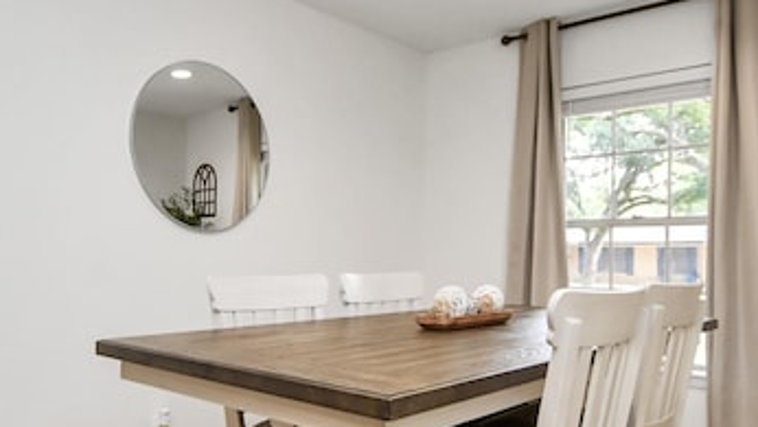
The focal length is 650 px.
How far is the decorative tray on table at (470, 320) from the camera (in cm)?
193.4
